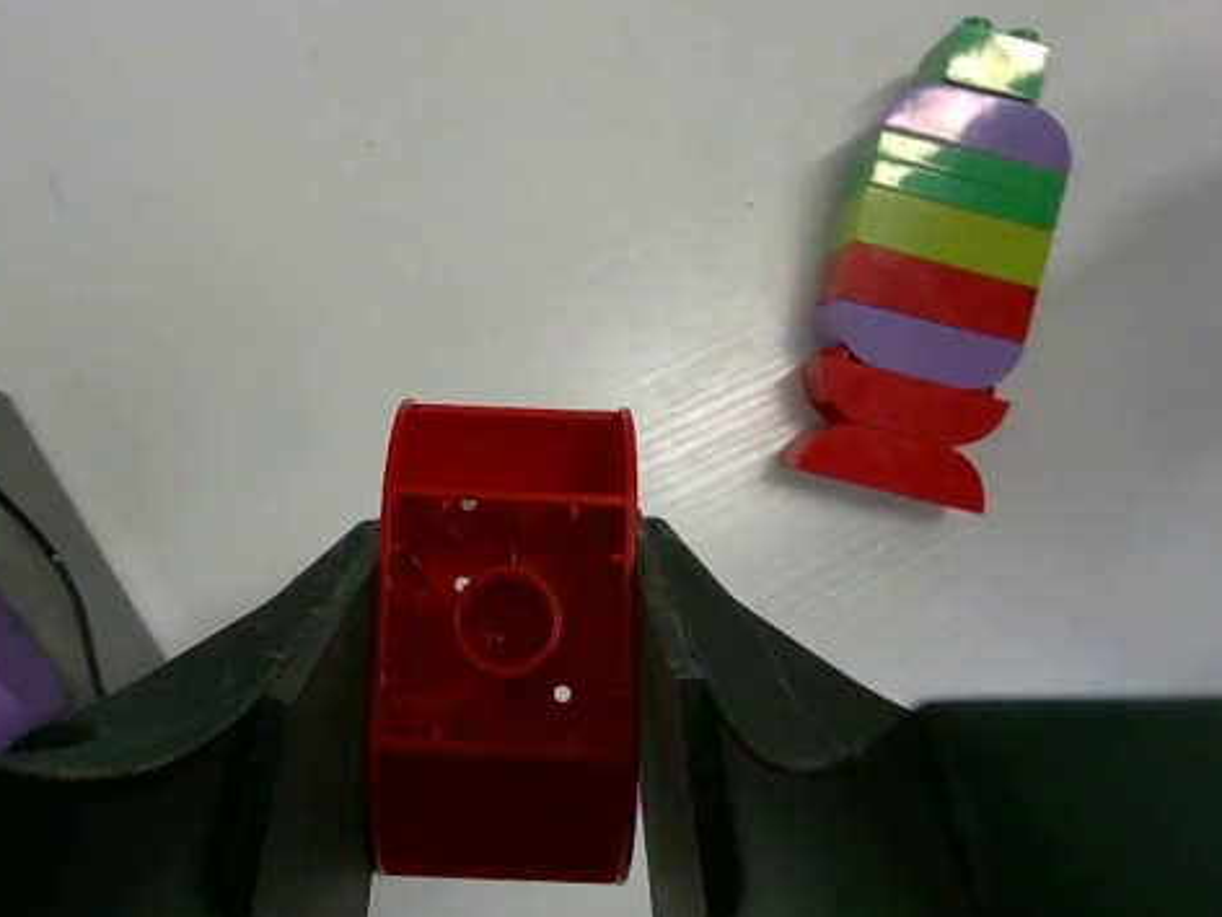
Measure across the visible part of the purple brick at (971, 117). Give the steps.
Real span: about 5.6 cm
Edge pixels: (900, 100), (1068, 142)
Apparent span = sqrt((1068 - 900)^2 + (142 - 100)^2) = 173 px
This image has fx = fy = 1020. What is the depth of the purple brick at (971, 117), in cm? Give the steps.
Distance = focal length * real span / apparent span = 1020 * 5.6 / 173 = 33.0 cm
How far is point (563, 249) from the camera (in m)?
0.369
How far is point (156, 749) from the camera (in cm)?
6.5
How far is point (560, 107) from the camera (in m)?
0.375
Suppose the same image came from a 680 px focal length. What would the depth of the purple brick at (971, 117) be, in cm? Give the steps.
Distance = focal length * real span / apparent span = 680 * 5.6 / 173 = 22.0 cm
